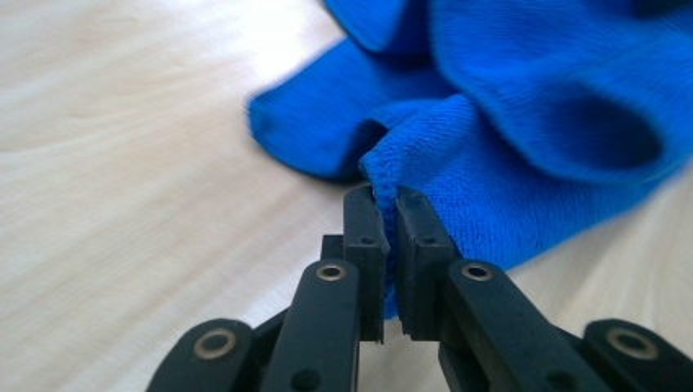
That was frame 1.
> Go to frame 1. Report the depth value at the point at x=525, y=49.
Looks like 14.4 cm.
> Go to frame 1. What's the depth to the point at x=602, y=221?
Roughly 14.0 cm from the viewpoint.
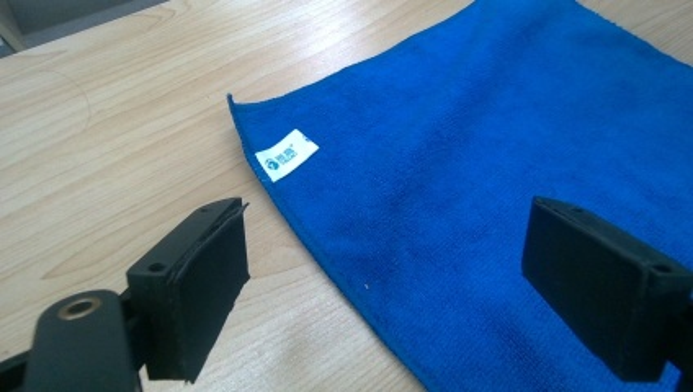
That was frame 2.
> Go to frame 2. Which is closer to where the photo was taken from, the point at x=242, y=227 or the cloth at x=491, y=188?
Closer: the point at x=242, y=227
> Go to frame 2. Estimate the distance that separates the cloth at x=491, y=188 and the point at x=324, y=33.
17.0 cm or so.
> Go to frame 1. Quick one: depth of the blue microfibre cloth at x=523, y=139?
The depth is 12.4 cm.
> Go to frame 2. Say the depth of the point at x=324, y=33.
It's 27.0 cm away.
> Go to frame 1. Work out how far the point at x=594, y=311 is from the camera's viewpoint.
Somewhere near 12.4 cm.
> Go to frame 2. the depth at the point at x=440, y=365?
Its depth is about 15.3 cm.
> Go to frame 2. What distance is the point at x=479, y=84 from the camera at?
It's roughly 23.3 cm from the lens.
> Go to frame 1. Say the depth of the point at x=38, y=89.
Close to 16.6 cm.
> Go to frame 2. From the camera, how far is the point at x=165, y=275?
Its depth is about 6.3 cm.
